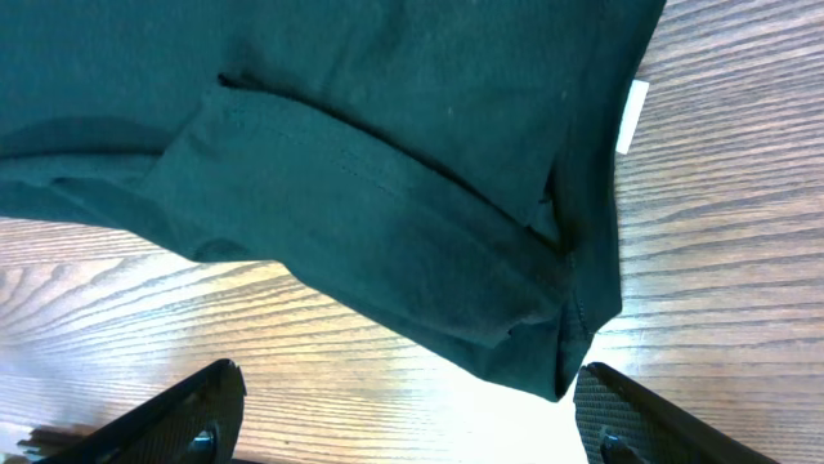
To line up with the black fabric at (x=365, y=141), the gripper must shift left.
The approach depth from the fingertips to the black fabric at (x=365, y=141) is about 11 cm.
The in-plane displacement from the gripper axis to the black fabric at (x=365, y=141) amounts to 2 cm left and 3 cm up.
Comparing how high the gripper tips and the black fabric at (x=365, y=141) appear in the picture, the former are lower.
